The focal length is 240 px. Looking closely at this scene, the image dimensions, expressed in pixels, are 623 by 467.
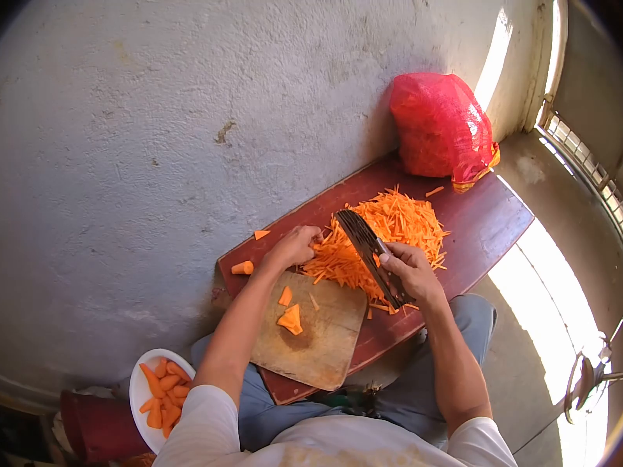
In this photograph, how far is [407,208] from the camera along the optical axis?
0.505 m

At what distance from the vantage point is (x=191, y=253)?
610 millimetres

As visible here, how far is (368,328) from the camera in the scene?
1.601ft

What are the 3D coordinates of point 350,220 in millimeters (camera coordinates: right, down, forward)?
(76, -25, 469)

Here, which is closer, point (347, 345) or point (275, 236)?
point (347, 345)

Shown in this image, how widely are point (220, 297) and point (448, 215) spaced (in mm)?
649

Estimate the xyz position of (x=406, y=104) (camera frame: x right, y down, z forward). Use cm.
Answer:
(24.8, -33.6, 51.9)

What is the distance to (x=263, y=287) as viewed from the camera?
0.446 metres

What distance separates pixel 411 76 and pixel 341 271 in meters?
0.502

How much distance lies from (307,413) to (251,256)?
0.436 meters

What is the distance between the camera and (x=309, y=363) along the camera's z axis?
452 millimetres

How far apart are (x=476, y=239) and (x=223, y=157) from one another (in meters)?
0.629

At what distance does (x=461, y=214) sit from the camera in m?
0.546

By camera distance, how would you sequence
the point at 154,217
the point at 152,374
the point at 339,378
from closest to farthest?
the point at 339,378 → the point at 154,217 → the point at 152,374

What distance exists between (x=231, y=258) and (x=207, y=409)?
1.518 ft

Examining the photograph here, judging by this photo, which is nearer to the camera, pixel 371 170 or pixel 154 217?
pixel 154 217

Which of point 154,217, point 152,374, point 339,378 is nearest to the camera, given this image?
point 339,378

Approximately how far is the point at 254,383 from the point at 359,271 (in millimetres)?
361

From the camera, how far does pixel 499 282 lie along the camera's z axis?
77.9 cm

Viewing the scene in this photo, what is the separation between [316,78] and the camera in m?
0.420

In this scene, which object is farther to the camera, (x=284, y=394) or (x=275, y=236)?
(x=275, y=236)

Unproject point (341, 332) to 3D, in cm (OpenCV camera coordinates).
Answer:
(6.5, 20.7, 46.8)

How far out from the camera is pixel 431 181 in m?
0.610
